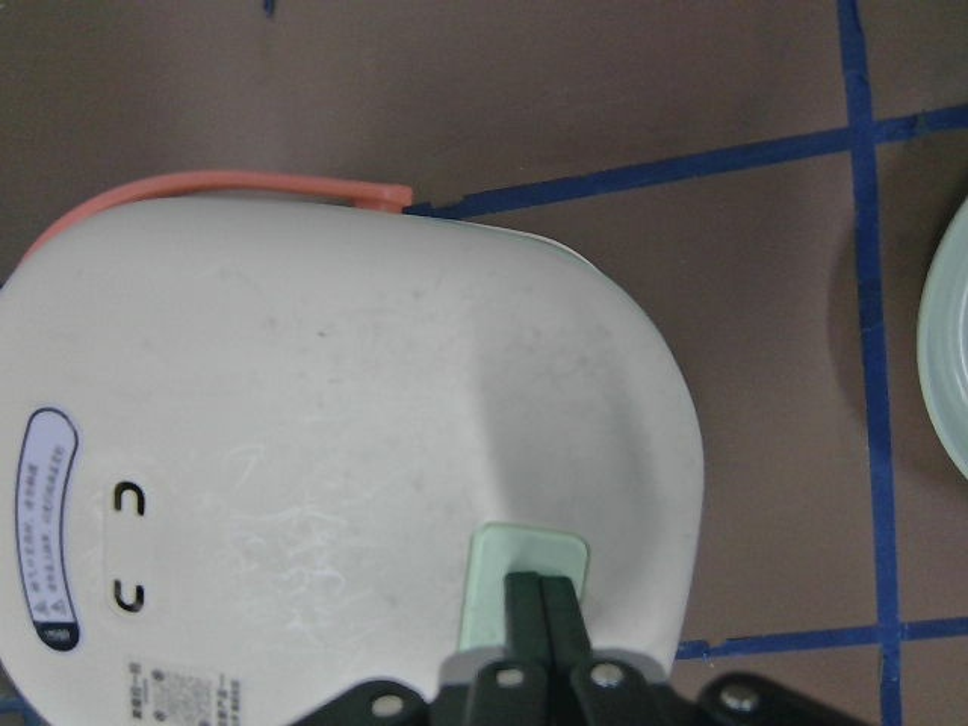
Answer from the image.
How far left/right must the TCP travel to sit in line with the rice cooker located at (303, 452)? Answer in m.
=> 0.053 m left
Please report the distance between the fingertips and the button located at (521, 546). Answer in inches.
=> Roughly 0.7 in
